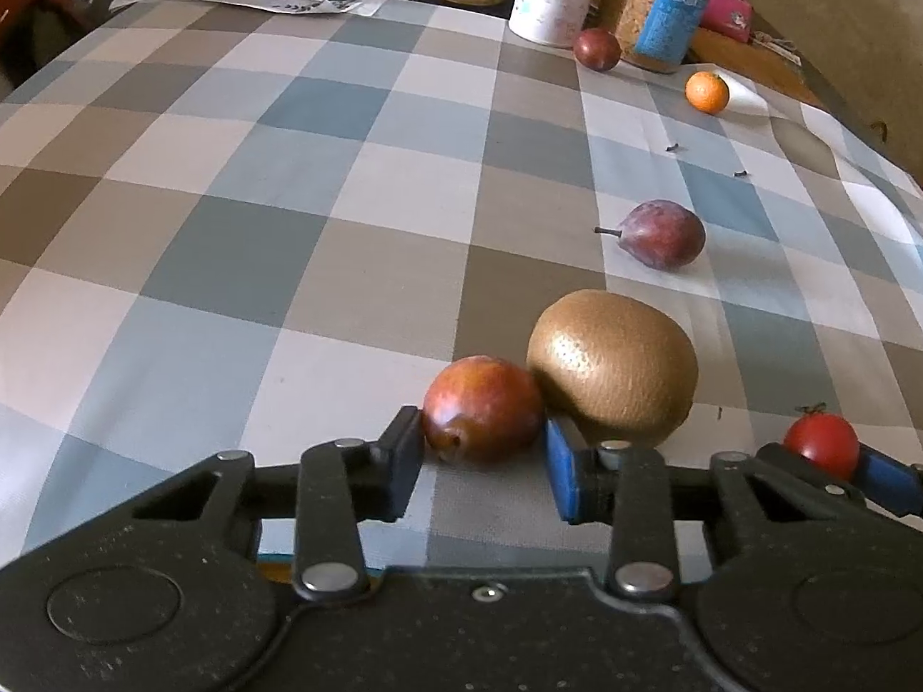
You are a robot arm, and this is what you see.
Input: the small red-brown plum near (484, 418), width
Measure in inches.
Output: 1.4
Input: Quick one: depth of the small red-brown plum near (484, 418)? Measure in inches.
Output: 5.7
Input: Judging from the image, how far is the small red-brown plum near (484, 418) from the brown kiwi near (612, 368)? Measure in inches.
Output: 1.6
Input: Find the distance between the brown kiwi near (612, 368) and the camera. Measure in inches.
Output: 6.1
